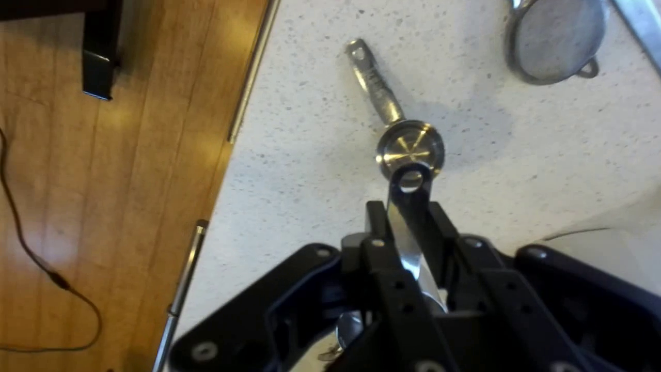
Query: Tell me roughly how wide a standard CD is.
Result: A standard CD is about 12 centimetres across.
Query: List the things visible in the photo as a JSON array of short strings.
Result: ["black gripper", "metal measuring cups", "round mesh strainer", "speckled light countertop", "wooden floor", "black cable", "metal bar handles", "dark furniture leg"]
Query: At what distance from the camera does the round tea strainer at <560, 38> appear?
Result: 11 inches
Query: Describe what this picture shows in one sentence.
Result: A black gripper holds a metal utensil by its handle over a speckled light countertop, with a small metal measuring cup and a mesh strainer nearby and a wooden floor to the left.
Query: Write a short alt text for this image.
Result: Gripper holding a metal utensil above a kitchen counter
